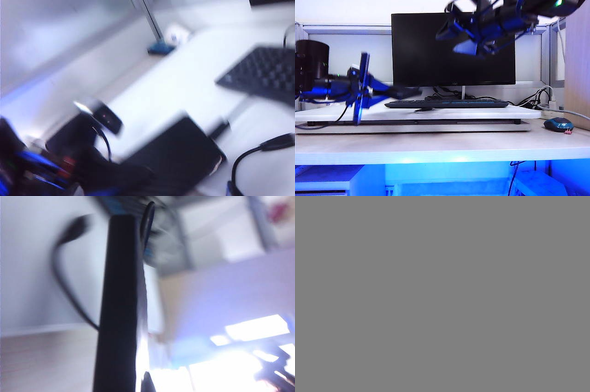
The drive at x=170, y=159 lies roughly 0.157 metres from the fingertips.
